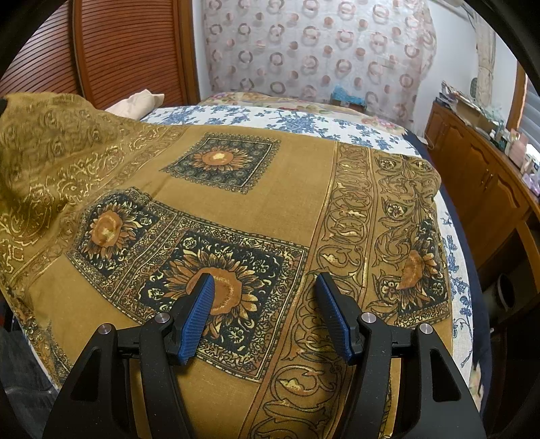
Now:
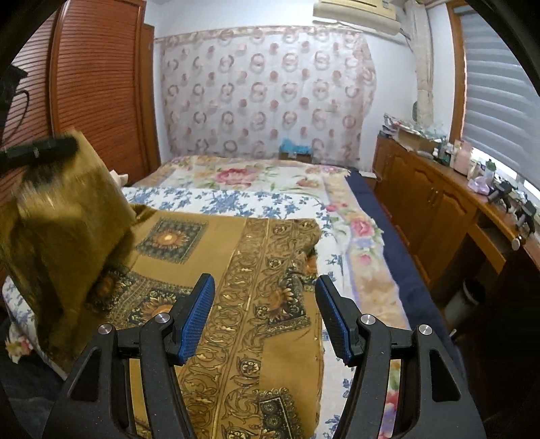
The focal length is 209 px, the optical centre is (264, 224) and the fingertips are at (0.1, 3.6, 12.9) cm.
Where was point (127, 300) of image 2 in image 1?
[142, 256]
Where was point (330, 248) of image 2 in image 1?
[442, 203]
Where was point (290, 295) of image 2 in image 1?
[433, 265]
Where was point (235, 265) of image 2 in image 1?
[338, 204]
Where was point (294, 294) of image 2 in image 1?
[437, 264]
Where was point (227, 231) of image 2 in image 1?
[312, 155]
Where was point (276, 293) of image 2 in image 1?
[411, 259]
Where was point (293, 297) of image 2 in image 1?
[437, 269]
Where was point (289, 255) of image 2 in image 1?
[413, 201]
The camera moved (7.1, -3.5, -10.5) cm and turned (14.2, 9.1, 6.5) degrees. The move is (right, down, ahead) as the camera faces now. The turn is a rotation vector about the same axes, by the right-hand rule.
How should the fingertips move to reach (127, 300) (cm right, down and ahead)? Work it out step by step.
Same point in image 1: (142, 256)
Lens distortion: too large to triangulate
Depth ~ 20.3 cm
Right of the camera ~ -16.9 cm
Down from the camera ~ 9.4 cm
Offset = (right, down, depth) - fingertips = (-16.9, 9.4, 20.3) - (0.1, 3.6, 12.9) = (-17.0, 5.8, 7.4) cm
Between the fingers? no
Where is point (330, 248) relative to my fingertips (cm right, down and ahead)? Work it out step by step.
Same point in image 1: (442, 203)
Lens distortion: too large to triangulate
Depth ~ 31.5 cm
Right of the camera ~ 10.5 cm
Down from the camera ~ 3.8 cm
Offset = (right, down, depth) - fingertips = (10.5, 3.8, 31.5) - (0.1, 3.6, 12.9) = (10.4, 0.2, 18.6) cm
Between the fingers? no
